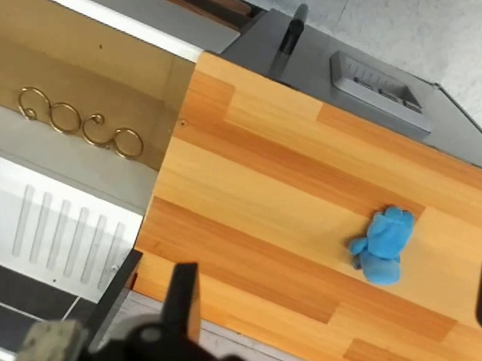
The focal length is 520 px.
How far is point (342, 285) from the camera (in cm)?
48.9
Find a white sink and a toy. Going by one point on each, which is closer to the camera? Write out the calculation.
White sink: at (10, 135), depth ≈ 51.6 cm
Toy: at (390, 238), depth ≈ 42.3 cm
Depths: 42.3 < 51.6
Closer: toy
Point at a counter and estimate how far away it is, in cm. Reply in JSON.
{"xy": [257, 172], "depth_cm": 45.1}
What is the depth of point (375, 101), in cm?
50.9
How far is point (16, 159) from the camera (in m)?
0.485
